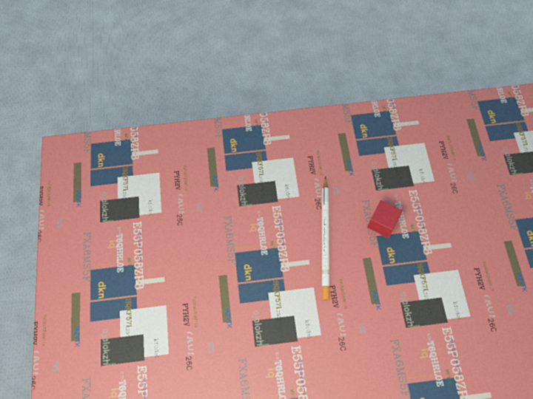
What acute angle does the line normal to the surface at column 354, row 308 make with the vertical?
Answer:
0 degrees
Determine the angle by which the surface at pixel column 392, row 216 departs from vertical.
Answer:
90 degrees
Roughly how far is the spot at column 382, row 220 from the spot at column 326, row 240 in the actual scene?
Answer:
7 cm
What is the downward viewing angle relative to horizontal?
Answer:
67 degrees
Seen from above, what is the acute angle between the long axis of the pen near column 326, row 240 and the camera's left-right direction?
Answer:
88 degrees
